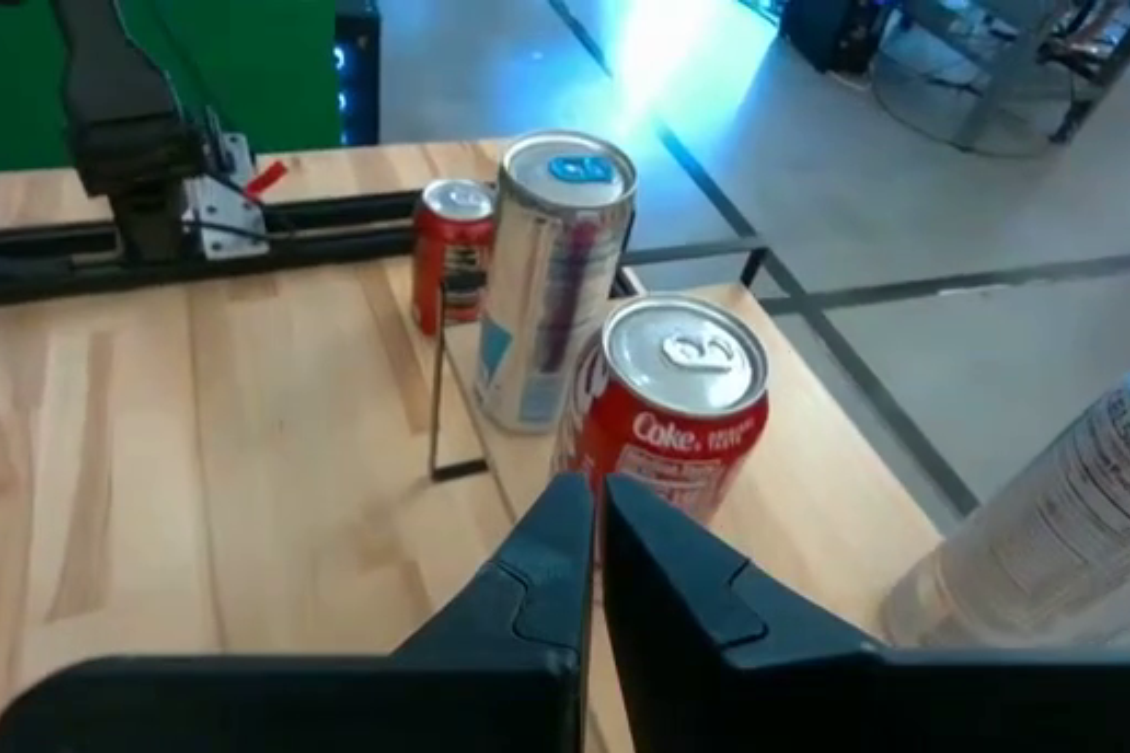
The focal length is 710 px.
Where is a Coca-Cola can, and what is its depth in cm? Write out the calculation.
Location: (664, 419)
Edges: (574, 375), (761, 429)
Apparent size = sqrt((761 - 574)^2 + (429 - 375)^2) = 195 px
True size: about 6.2 cm
Distance = focal length * true size / apparent size = 710 * 6.2 / 195 = 22.6 cm
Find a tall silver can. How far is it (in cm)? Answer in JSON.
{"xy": [1107, 533], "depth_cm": 20.4}
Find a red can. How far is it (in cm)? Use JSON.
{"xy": [454, 200], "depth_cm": 51.9}
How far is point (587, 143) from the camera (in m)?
0.28
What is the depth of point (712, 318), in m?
0.24
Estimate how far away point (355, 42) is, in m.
1.80
